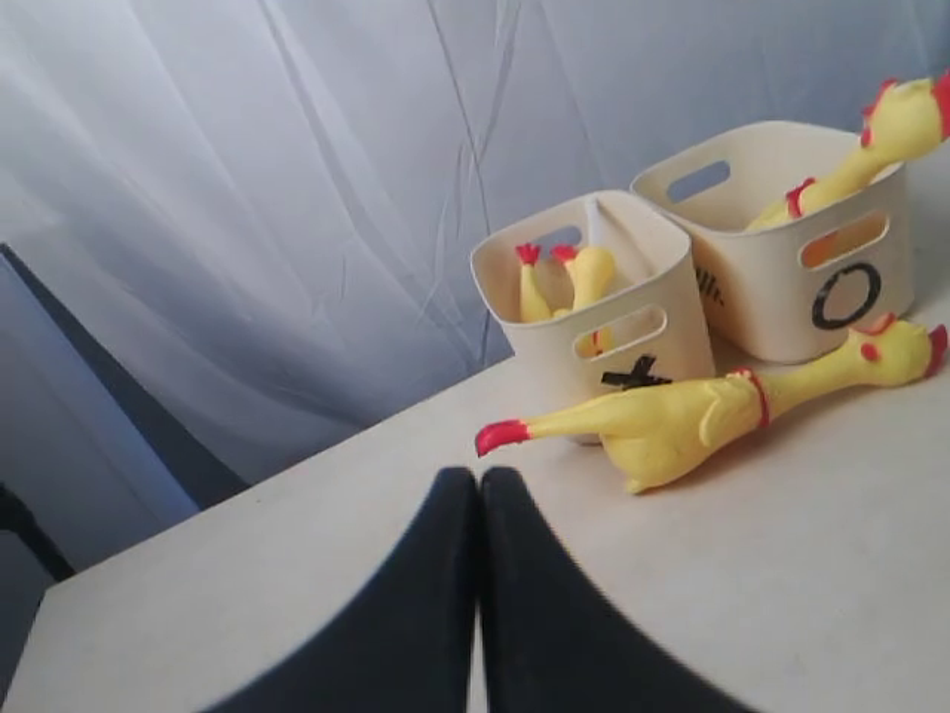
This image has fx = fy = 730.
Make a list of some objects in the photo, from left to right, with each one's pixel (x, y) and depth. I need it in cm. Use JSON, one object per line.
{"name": "yellow rubber chicken", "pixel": [591, 269], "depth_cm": 70.5}
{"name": "beige plastic basket", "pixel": [653, 308], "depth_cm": 59.3}
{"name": "yellow rubber chicken", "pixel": [656, 435], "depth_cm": 54.6}
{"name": "beige plastic basket", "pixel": [760, 290], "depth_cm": 62.5}
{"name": "yellow rubber chicken", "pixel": [909, 121], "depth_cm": 50.1}

